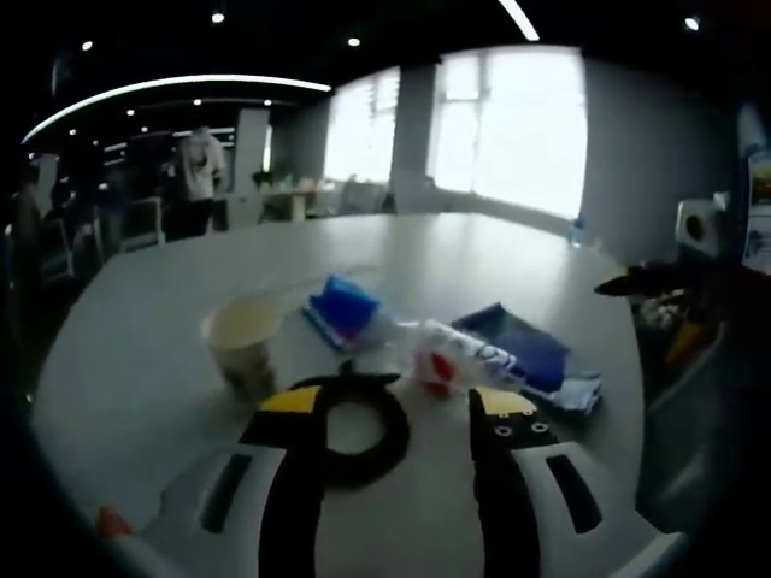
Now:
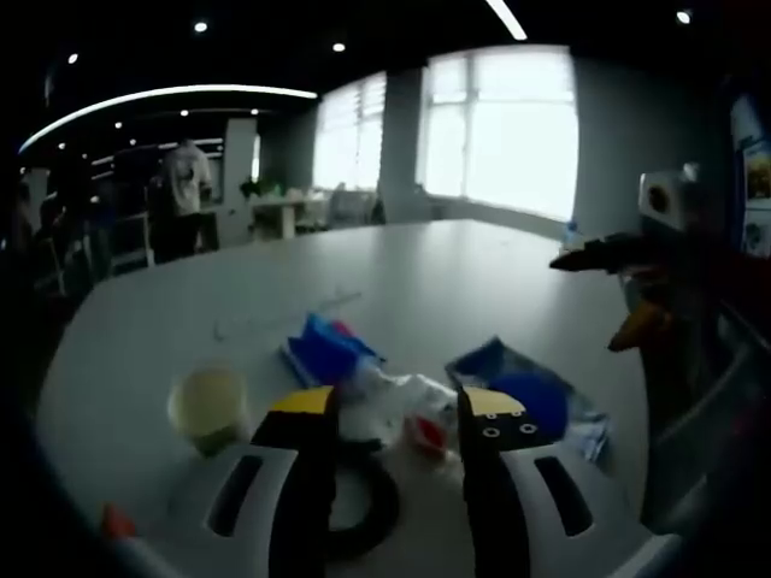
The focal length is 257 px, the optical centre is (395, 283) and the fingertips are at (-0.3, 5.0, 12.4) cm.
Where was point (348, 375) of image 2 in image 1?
[366, 322]
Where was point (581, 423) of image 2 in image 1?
[577, 379]
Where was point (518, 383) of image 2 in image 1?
[519, 344]
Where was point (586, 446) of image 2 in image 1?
[581, 397]
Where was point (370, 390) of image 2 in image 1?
[385, 338]
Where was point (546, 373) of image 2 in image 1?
[545, 338]
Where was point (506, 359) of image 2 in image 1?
[507, 322]
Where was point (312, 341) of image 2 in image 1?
[332, 298]
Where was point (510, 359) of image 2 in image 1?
[511, 322]
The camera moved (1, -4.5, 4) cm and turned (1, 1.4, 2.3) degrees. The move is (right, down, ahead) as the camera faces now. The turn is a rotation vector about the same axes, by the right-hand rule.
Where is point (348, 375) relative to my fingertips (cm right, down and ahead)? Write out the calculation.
In image 1: (366, 322)
Lens distortion: too large to triangulate
Depth by eye ≈ 25.9 cm
Right of the camera ≈ -5.0 cm
Down from the camera ≈ 9.8 cm
From the fingertips = (right, down, depth) − fingertips = (-5.0, 9.8, 25.9) − (-0.3, 5.0, 12.4) = (-4.7, 4.8, 13.5) cm
Between the fingers? no
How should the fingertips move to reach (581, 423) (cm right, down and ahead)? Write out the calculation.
In image 1: (577, 379)
Lens distortion: too large to triangulate
Depth by eye ≈ 19.9 cm
Right of the camera ≈ 20.9 cm
Down from the camera ≈ 15.7 cm
From the fingertips = (right, down, depth) − fingertips = (20.9, 15.7, 19.9) − (-0.3, 5.0, 12.4) = (21.2, 10.7, 7.5) cm
Between the fingers? no
